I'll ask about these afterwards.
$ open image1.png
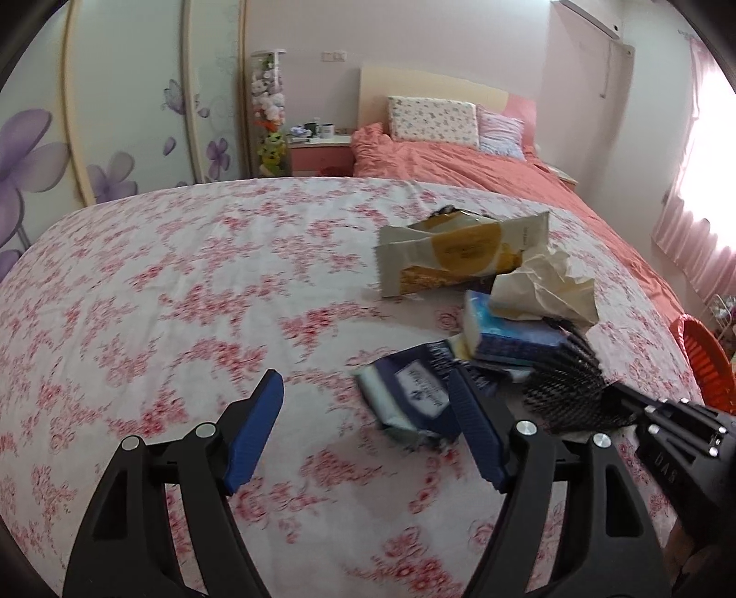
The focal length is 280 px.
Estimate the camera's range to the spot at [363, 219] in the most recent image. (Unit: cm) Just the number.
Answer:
31.2
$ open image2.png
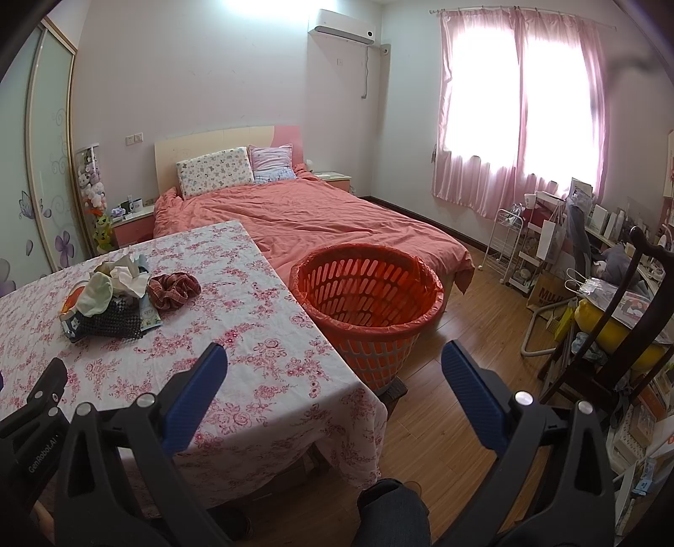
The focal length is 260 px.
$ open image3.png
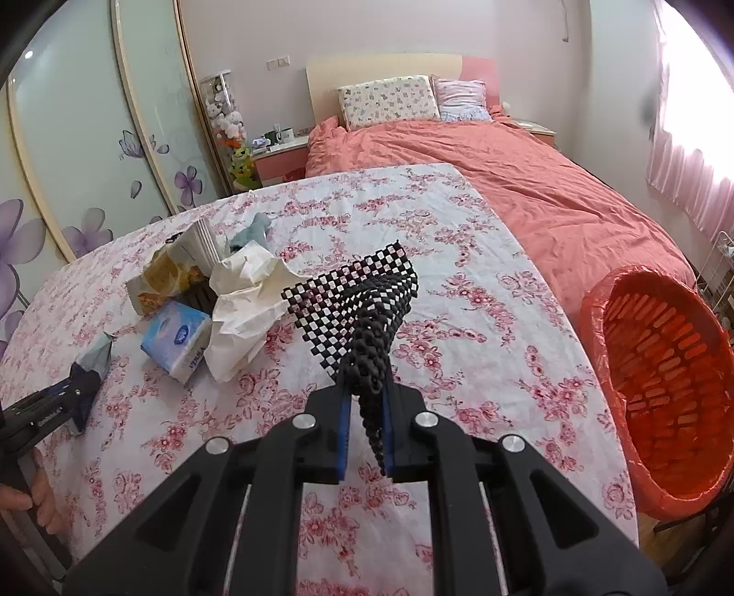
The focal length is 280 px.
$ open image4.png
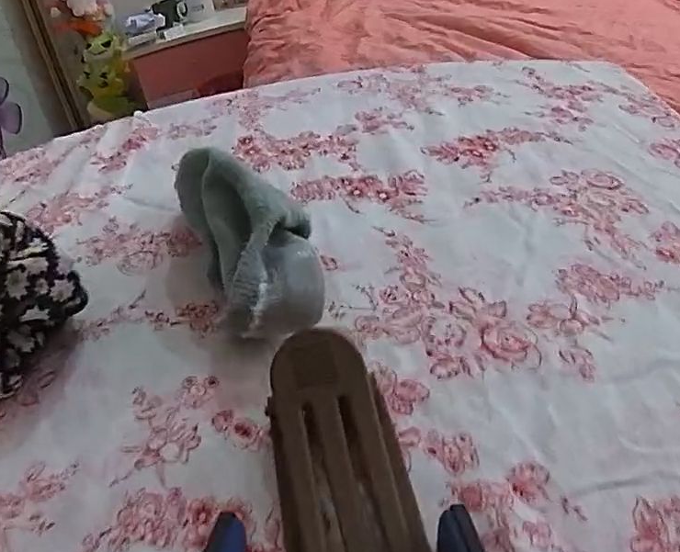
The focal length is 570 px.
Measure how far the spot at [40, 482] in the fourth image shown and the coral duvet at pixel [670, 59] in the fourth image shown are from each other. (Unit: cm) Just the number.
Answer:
143.4
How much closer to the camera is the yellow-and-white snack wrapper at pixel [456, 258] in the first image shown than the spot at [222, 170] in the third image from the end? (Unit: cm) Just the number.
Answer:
181.4
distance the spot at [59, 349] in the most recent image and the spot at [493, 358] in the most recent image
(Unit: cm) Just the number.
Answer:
15.3
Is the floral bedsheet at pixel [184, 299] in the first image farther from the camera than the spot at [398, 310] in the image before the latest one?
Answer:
yes
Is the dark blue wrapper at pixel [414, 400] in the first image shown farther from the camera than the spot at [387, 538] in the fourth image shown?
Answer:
yes
